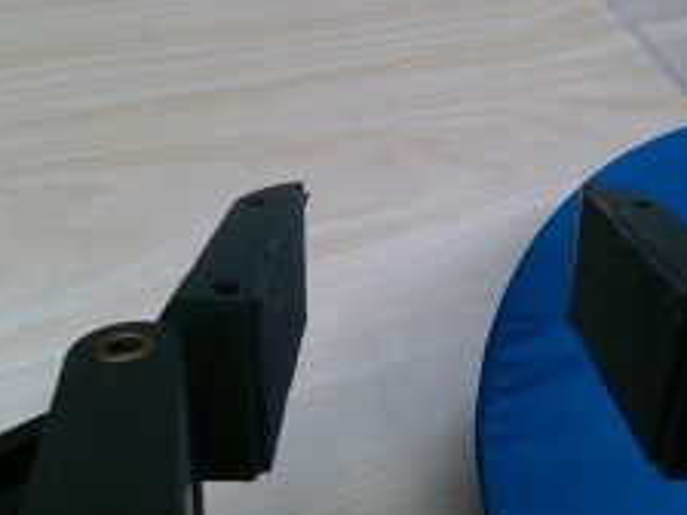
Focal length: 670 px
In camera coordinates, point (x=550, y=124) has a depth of 20.9 centimetres.
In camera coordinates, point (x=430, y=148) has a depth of 20.1 centimetres.
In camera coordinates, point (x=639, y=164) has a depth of 14.0 centimetres.
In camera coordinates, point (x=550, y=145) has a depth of 20.4 centimetres.
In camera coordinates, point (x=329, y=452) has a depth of 14.9 centimetres.
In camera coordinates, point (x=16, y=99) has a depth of 20.9 centimetres.
